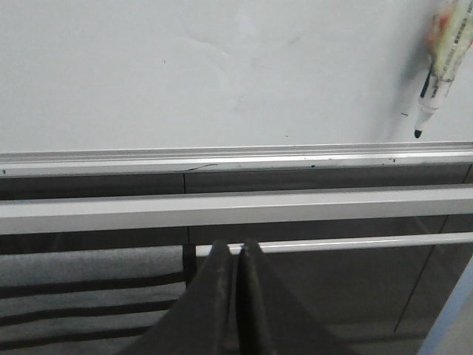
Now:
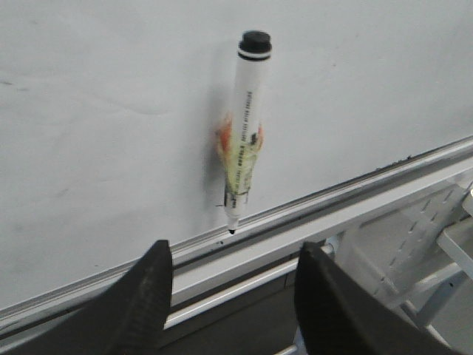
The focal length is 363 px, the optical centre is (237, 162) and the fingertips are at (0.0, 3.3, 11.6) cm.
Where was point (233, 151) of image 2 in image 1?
[452, 26]
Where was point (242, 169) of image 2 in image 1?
[457, 48]
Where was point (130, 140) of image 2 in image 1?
out of view
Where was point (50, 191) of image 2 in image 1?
[287, 35]
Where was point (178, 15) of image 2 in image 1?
out of view
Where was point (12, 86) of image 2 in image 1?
out of view
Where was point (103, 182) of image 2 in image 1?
[327, 40]
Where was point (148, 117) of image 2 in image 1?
out of view
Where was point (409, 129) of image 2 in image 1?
out of view
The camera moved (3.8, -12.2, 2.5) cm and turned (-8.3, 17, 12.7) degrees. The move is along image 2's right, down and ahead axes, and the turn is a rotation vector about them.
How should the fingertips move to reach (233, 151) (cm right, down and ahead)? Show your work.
In image 1: (452, 26)
Lens distortion: small
Corrected for the turn = (452, 26) rotated by (8.3, -17, -12.7) degrees = (298, -51)
Shift in y = -51 − 151 = -202 px
Pixels from centre = -51 − 162 = -213 px
Depth = (focal length × move down − pixels from centre × move ahead) / shift = (363 × (-12.2) − (-213) × 2.5) / (-202) = (-4428.6 − (-532.5)) / (-202) = -3896.1 / (-202) = 19.3 cm
Right of the camera = (x − centre x) × depth / focal length = (233 − 237) × 19.3 / 363 = -0.2 cm
Down from the camera = (y − centre y) × depth / focal length = (151 − 162) × 19.3 / 363 = -0.6 cm
Offset = (right, down, depth) − fingertips = (-0.2, -0.6, 19.3) − (0.0, 3.3, 11.6) = (-0.2, -3.9, 7.7) cm
Between the fingers? no
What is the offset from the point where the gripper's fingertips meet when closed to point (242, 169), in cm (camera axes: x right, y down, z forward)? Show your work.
In image 1: (457, 48)
Lens distortion: small
Corrected for the turn = (457, 48) rotated by (8.3, -17, -12.7) degrees = (305, -29)
Shift in y = -29 − 169 = -198 px
Pixels from centre = -29 − 162 = -191 px
Depth = (focal length × move down − pixels from centre × move ahead) / shift = (363 × (-12.2) − (-191) × 2.5) / (-198) = (-4428.6 − (-477.5)) / (-198) = -3951.1 / (-198) = 20.0 cm
Right of the camera = (x − centre x) × depth / focal length = (242 − 237) × 20.0 / 363 = 0.3 cm
Down from the camera = (y − centre y) × depth / focal length = (169 − 162) × 20.0 / 363 = 0.4 cm
Offset = (right, down, depth) − fingertips = (0.3, 0.4, 20.0) − (0.0, 3.3, 11.6) = (0.3, -2.9, 8.4) cm
Between the fingers? no
